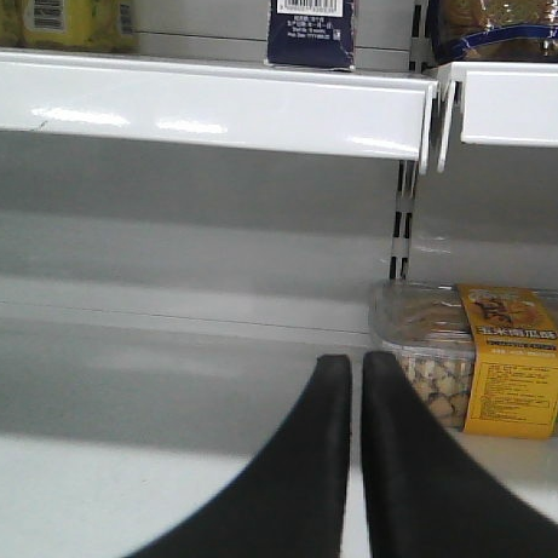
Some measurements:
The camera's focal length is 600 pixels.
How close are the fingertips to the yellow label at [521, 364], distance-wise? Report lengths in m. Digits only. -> 0.380
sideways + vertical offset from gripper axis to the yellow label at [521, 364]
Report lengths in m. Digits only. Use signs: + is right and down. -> [0.137, 0.185]
